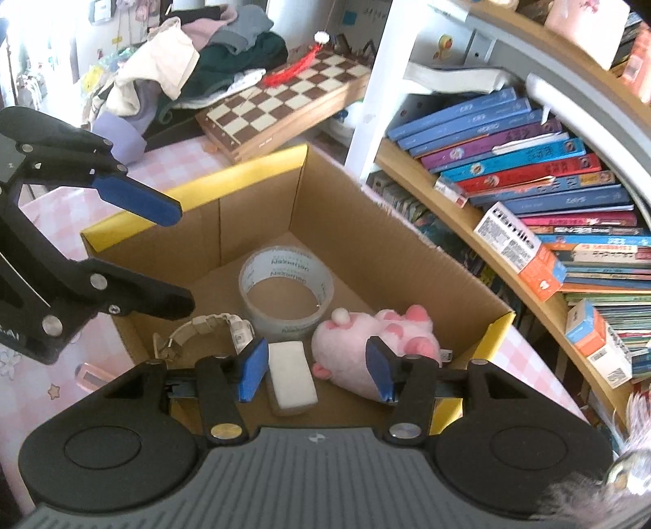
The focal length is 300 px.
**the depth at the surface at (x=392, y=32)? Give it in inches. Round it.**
Estimated at 12 in.

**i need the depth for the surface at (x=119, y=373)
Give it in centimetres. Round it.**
Its depth is about 22 cm.

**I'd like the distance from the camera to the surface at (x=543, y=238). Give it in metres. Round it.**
I'd estimate 0.34 m.

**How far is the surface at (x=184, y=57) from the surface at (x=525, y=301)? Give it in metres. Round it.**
They're about 0.64 m apart.

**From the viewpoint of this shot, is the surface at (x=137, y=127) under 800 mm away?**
Yep

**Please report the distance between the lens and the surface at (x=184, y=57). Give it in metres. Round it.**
About 0.38 m.

